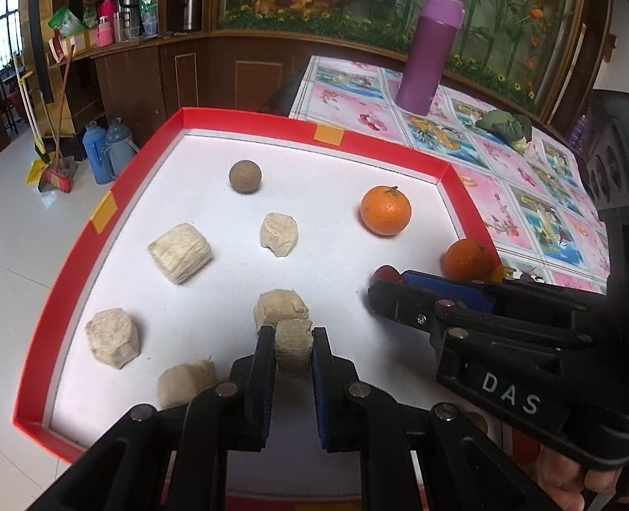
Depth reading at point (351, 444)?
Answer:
It's roughly 6.6 centimeters from the lens.
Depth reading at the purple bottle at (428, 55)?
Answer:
It's roughly 33.8 centimeters from the lens.
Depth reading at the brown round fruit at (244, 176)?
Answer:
It's roughly 18.0 centimeters from the lens.
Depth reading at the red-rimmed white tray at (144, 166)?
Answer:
It's roughly 17.1 centimeters from the lens.
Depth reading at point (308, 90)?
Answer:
It's roughly 36.9 centimeters from the lens.
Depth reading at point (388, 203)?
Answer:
It's roughly 17.8 centimeters from the lens.
